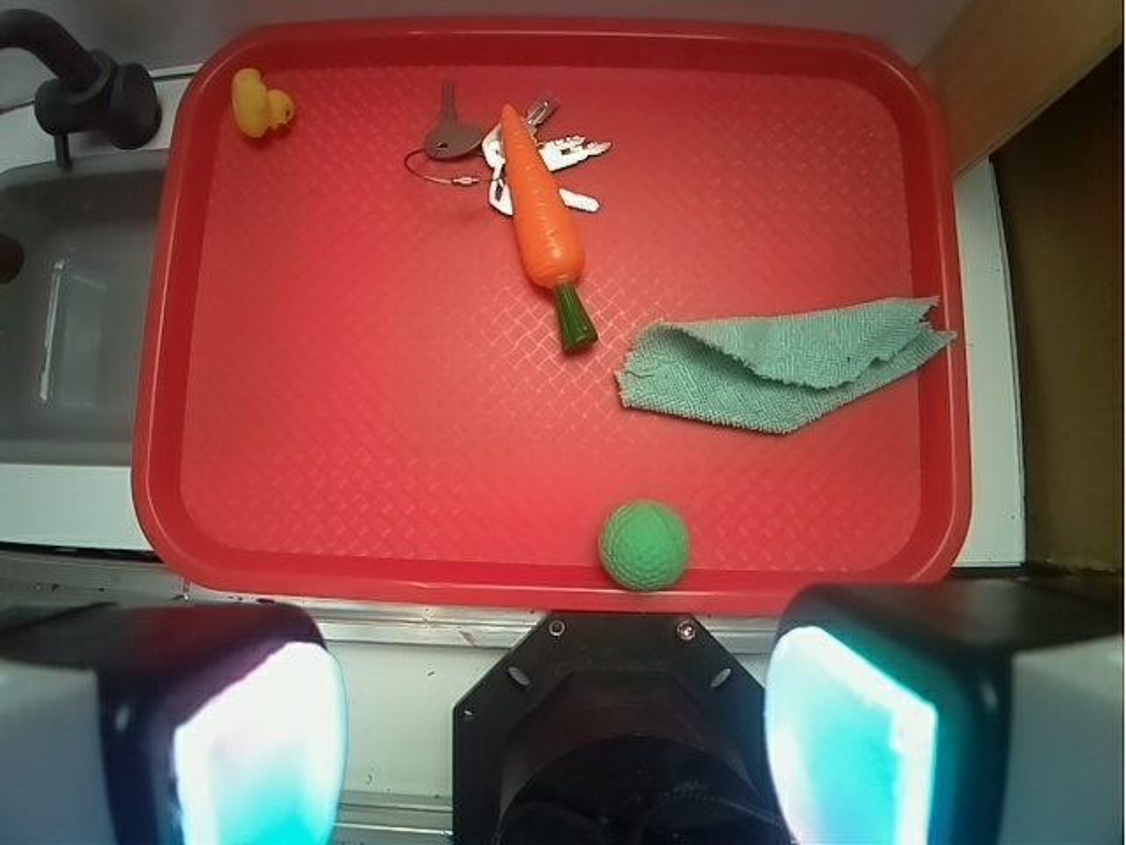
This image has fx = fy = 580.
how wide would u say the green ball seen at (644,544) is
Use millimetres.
about 40 mm
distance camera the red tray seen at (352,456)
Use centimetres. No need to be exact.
about 29 cm
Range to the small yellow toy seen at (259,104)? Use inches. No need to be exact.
about 12 in
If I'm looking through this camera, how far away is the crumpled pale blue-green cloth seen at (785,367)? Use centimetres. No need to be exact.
about 28 cm
